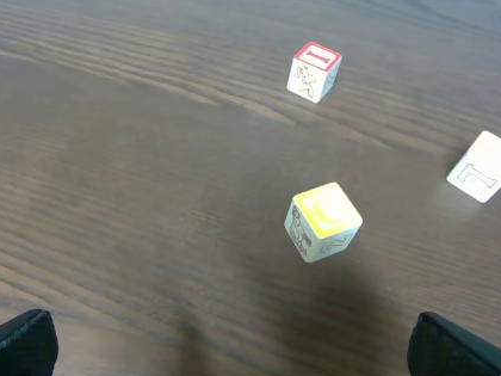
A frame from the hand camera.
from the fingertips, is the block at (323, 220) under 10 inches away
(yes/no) yes
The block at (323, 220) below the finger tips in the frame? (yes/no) no
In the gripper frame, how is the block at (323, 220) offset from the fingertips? right 2.0 inches / down 1.3 inches / forward 4.4 inches
